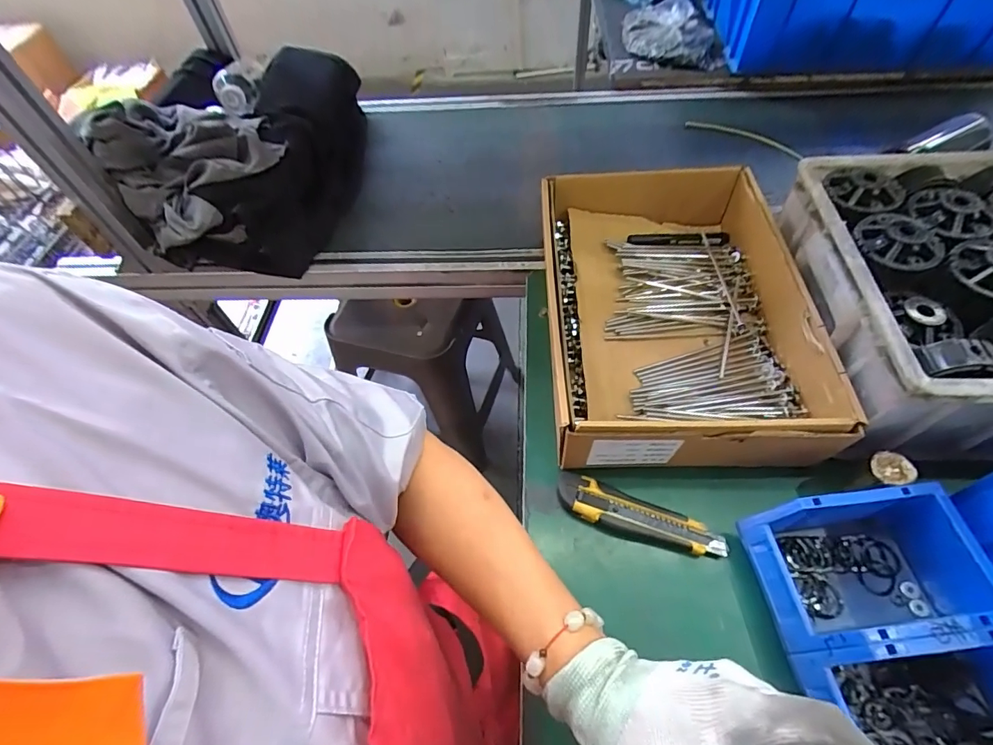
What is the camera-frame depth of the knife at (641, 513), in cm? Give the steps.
Edges: (557, 487), (727, 555)
Physical size across the view ≈ 17.7 cm
Size in pixels = √((727 − 557)² + (555 − 487)²) = 183 px
Focal length ≈ 470 px
Depth = focal length × physical size ÷ size in pixels = 470 × 17.7 ÷ 183 = 45.5 cm
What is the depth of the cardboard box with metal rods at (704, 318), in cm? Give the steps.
Edges: (555, 417), (866, 417)
Physical size across the view ≈ 36.3 cm
Size in pixels = 866 − 555 = 311 px
Depth = focal length × physical size ÷ size in pixels = 470 × 36.3 ÷ 311 = 54.9 cm
